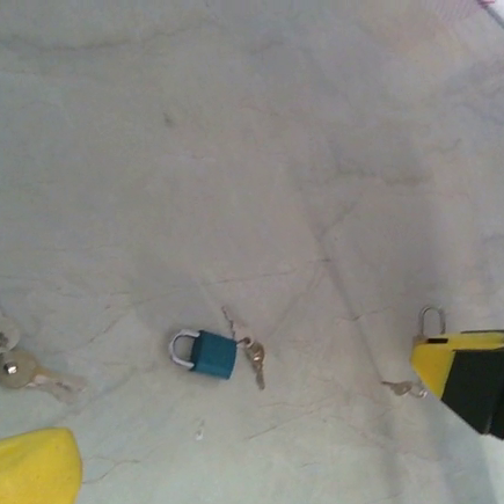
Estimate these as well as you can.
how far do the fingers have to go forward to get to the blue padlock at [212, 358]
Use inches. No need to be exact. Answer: about 6 in
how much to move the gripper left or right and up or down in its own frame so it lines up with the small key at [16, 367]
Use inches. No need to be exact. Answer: left 5 in, down 2 in
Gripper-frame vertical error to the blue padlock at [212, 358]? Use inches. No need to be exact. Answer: down 3 in
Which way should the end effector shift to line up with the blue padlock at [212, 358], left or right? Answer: left
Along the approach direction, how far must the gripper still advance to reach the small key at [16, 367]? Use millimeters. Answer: about 97 mm
